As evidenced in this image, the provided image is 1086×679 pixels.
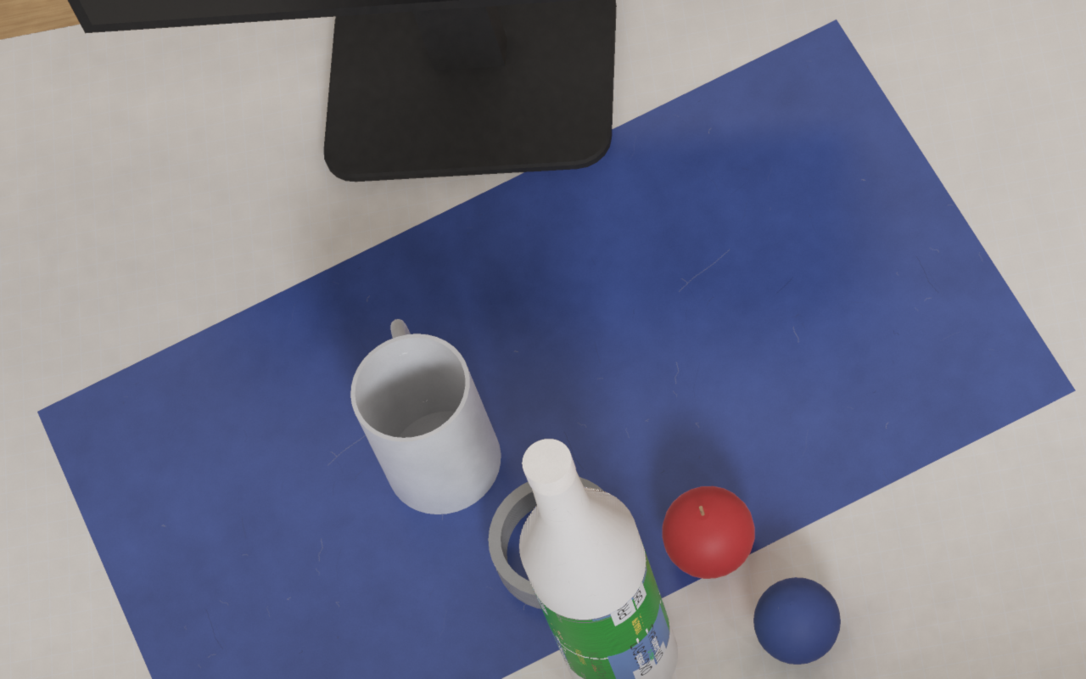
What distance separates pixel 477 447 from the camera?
2.21 m

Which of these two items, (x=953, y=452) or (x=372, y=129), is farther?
(x=372, y=129)

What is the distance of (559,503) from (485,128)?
527mm

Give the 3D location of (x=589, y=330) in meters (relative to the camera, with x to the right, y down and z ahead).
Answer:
(0.033, -0.006, 2.307)

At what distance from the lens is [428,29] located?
2.38 metres

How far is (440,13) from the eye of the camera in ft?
7.74

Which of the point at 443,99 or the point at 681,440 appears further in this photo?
the point at 443,99

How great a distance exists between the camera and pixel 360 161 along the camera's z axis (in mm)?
2400

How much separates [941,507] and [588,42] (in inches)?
18.60

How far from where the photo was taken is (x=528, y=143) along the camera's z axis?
2.38m

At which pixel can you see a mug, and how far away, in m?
(417, 404), 2.276 m

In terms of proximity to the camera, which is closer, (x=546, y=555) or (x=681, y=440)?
(x=546, y=555)

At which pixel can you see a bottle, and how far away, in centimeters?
(592, 575), 199.2 centimeters

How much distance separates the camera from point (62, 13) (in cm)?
359.9

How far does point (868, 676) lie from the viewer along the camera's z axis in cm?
214.2

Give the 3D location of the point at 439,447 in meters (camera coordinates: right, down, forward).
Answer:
(-0.071, 0.074, 2.174)

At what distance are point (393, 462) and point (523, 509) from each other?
104 millimetres

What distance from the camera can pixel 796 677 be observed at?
7.056 feet
